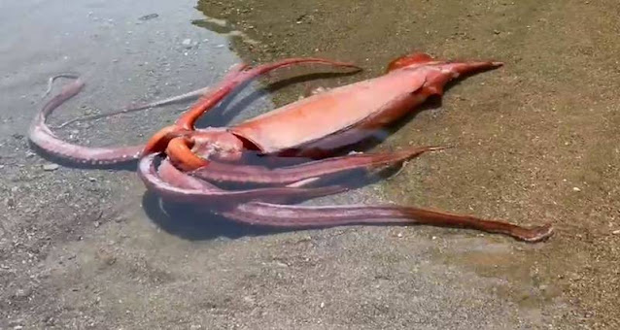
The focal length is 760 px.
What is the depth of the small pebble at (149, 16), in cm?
486.3
